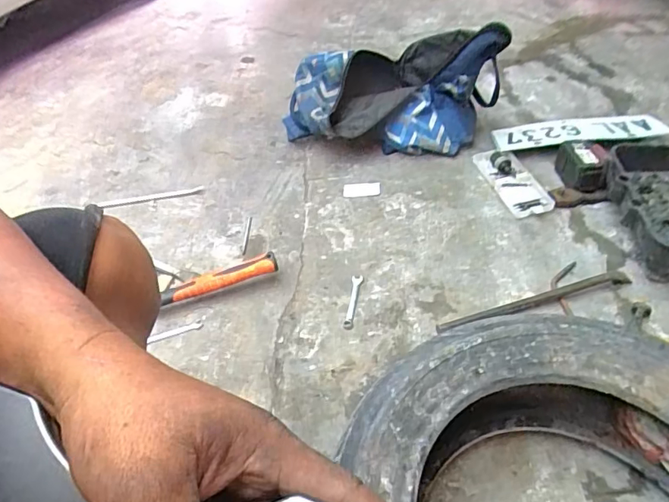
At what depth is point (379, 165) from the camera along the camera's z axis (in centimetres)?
126.9

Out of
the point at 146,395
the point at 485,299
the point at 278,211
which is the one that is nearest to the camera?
the point at 146,395

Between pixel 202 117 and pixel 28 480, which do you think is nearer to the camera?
pixel 28 480

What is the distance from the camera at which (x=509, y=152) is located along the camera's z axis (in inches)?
48.67

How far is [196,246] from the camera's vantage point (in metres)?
1.07

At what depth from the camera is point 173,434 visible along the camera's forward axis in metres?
0.21

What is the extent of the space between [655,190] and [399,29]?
137.4 centimetres

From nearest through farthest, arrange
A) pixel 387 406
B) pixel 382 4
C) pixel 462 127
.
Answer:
pixel 387 406
pixel 462 127
pixel 382 4

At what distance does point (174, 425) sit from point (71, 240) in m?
0.22

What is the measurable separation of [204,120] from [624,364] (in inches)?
49.59

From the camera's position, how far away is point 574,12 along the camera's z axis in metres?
2.16

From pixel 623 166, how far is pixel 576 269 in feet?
0.90

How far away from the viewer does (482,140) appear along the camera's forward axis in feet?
4.26

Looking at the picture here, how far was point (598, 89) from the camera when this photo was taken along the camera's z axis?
1528 millimetres

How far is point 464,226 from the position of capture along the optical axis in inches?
42.53

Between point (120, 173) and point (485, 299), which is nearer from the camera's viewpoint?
point (485, 299)

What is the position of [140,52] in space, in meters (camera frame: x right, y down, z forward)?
(-0.740, -0.758, 1.907)

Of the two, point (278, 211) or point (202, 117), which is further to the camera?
point (202, 117)

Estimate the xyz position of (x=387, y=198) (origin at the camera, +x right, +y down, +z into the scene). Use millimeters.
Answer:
(125, -123, 1163)

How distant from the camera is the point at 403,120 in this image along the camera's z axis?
127.2 cm

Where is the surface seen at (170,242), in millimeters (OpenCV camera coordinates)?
(-354, -19, 1076)

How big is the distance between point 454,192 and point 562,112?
20.77 inches

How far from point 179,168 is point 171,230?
25.3 cm
